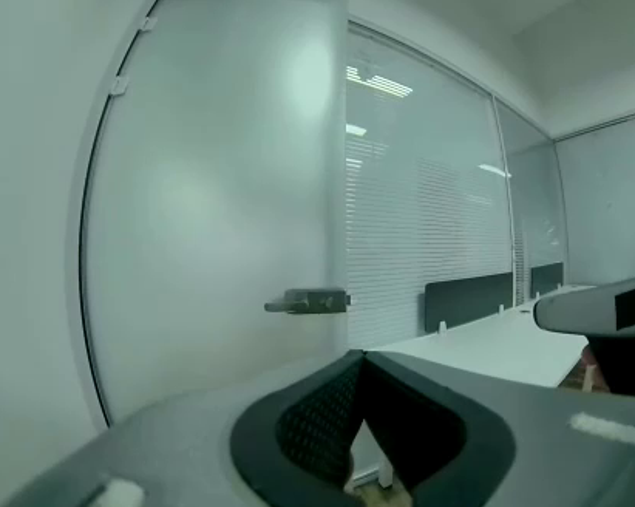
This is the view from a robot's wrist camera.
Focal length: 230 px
Please report the distance between the lens and the point at <220, 161>. (in centimeters)
The camera is 71.0 cm from the point at <220, 161>.

How far does the door at <218, 189> lie from the point of view of this shot in centimeters?
The depth is 71.2 cm.

What's the straight distance from the point at <479, 116> over to the door at <218, 189> in centimeters?
Roughly 154.2 cm.

Along the viewing direction, how far away is the point at <329, 70> in centimeters?
81.6 cm or so.

Which is at less depth: the point at <433, 331> or the point at <479, 116>?
Looks like the point at <433, 331>.

distance camera the point at <485, 235>
(in centimeters)
Depth: 109.7 cm.

Camera-to-point at <507, 156> range in centimeters?
Roughly 119.0 cm from the viewpoint.

Estimate the distance between the camera and the point at <366, 136>. (in centimeters)
Close to 87.4 cm.

